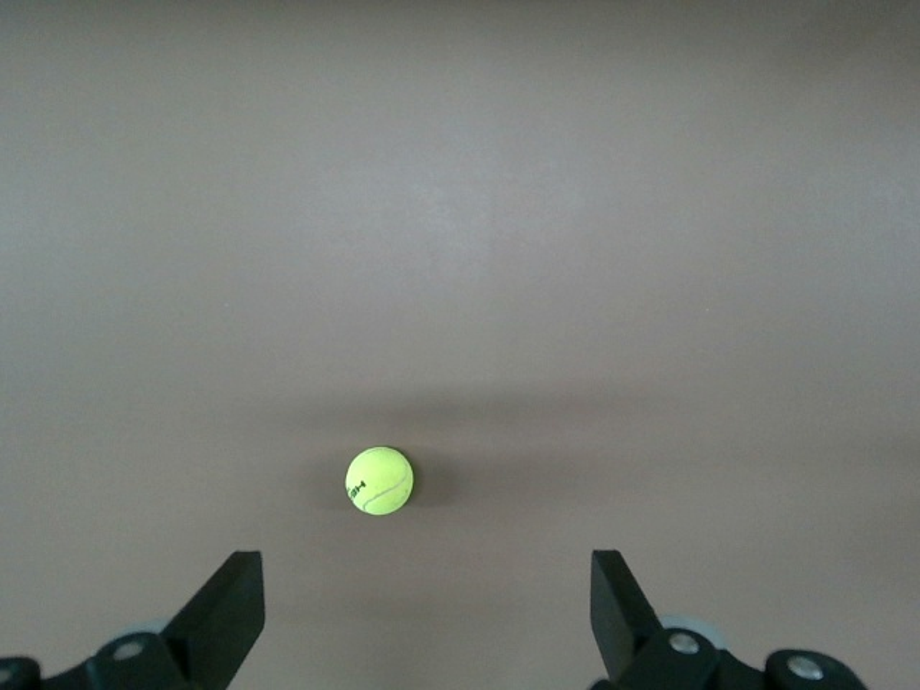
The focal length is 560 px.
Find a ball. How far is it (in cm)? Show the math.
Pixel: (380, 483)
Endpoints: (345, 481), (413, 481)
Apparent size = 413 - 345 = 68 px
Physical size ≈ 6.6 cm
Depth = focal length * physical size / apparent size = 560 * 6.6 / 68 = 54.4 cm
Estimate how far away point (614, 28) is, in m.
0.539
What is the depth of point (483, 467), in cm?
59.2
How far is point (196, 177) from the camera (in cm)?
55.3
